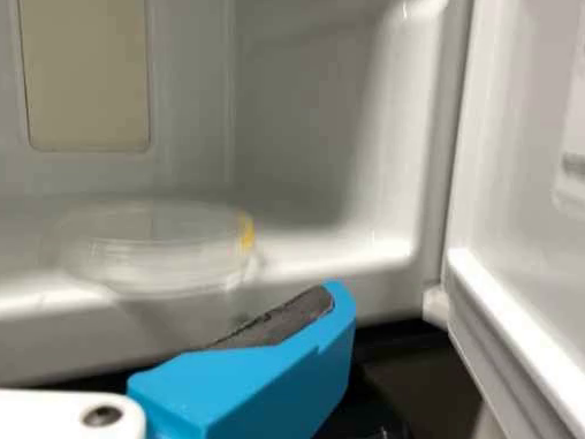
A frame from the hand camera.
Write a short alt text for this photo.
Blue gripper finger near a blurry clear dish
Depth reading at the spot at pixel (371,99)? Use centimeters. Leave out the unit.
31.2
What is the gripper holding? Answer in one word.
Nothing
The spot at pixel (295,106) is how far from the camera? Use centimeters. Leave out the unit.
39.8
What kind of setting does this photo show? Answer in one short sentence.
It shows the inside of a white, box-like compartment with its door open, like a microwave.
depth of the spot at pixel (273,231)
Use centimeters. Leave out the unit.
32.8
What distance is the dish seen at (154,250) from the camera at? Use centimeters. Leave out the unit.
22.3
